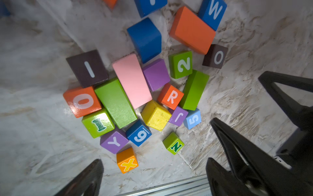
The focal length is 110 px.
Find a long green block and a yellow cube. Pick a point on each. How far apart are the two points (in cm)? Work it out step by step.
Long green block: at (194, 89), depth: about 17.6 cm
Yellow cube: at (156, 116), depth: about 14.9 cm
Offset in the image plane: about 7.1 cm
Depth offset = 17.6 - 14.9 = 2.7 cm
Straight-line distance = sqrt(offset in the image plane^2 + depth offset^2) = sqrt(7.1^2 + 2.7^2) = 7.6 cm
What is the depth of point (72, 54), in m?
0.115
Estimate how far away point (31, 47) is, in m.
0.103
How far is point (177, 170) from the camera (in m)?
0.272
